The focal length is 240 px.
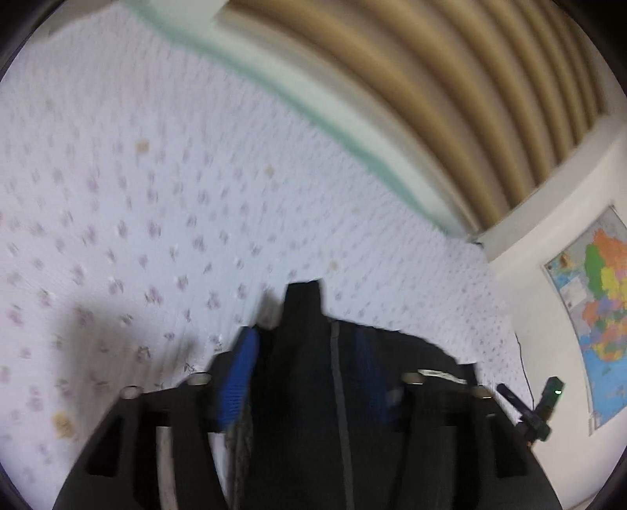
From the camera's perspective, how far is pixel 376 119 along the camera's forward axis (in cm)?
62.9

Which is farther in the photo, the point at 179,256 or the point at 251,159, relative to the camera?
the point at 251,159

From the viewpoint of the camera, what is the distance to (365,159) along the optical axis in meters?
0.738

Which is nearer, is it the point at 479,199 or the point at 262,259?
the point at 262,259

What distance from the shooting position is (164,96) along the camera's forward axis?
0.294 m

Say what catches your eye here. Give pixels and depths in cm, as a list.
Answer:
- bed [156,215]: 21.0 cm

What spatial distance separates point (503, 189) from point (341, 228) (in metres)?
0.853

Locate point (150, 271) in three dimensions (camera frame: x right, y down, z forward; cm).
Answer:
(-13.9, 0.6, 18.2)

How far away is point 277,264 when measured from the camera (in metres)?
0.295

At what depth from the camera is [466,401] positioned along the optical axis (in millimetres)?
61

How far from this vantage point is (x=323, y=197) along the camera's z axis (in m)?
0.457

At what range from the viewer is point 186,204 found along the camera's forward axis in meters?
0.242

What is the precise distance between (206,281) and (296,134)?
0.446 m

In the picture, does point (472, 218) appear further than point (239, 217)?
Yes

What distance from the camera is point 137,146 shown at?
0.727 ft

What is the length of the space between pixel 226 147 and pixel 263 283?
23.4 cm

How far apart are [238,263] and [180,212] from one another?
8.7 centimetres

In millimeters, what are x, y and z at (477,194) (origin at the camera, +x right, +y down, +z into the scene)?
(693, -288, 782)
